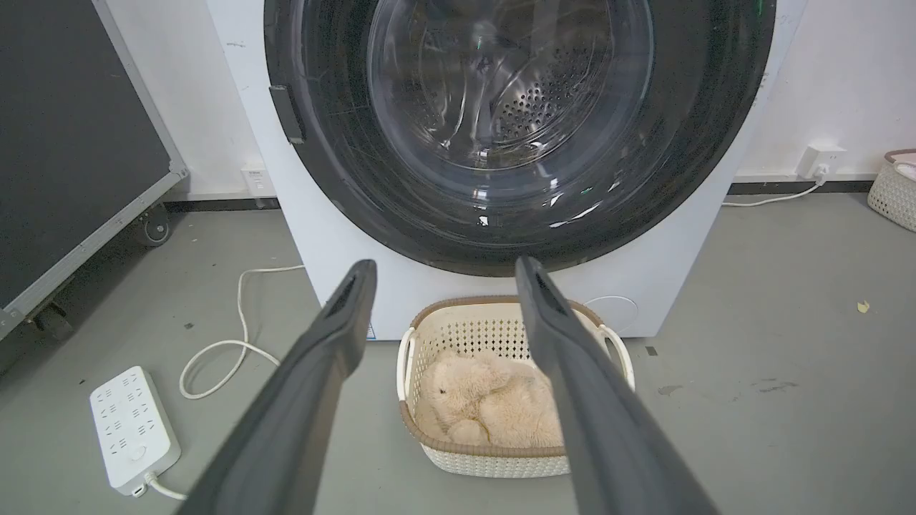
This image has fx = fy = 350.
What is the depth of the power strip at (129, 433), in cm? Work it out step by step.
Physical size ≈ 11.3 cm
Opposite edges: (100, 446), (167, 418)
Apparent size = √((167 - 100)² + (446 - 418)²) = 73 px
Distance from the camera = focal length × physical size / apparent size = 350 × 11.3 / 73 = 54.2 cm
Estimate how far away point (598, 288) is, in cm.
56.6
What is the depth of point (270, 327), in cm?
76.6
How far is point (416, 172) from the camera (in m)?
0.46
